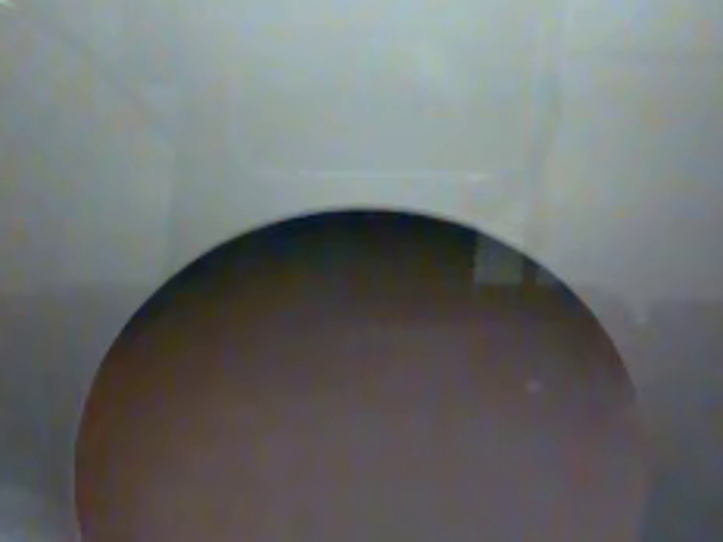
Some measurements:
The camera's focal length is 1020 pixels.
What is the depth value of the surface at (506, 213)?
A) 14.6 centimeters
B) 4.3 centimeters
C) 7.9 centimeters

C

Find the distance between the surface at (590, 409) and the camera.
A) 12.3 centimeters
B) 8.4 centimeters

B

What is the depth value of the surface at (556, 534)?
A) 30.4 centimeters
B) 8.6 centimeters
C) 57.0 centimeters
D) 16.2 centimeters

B

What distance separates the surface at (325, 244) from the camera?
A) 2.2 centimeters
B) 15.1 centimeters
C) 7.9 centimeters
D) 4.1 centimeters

C

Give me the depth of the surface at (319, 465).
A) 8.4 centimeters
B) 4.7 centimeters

A

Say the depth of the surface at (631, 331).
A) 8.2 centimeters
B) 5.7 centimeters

A

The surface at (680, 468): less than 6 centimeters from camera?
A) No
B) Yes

A

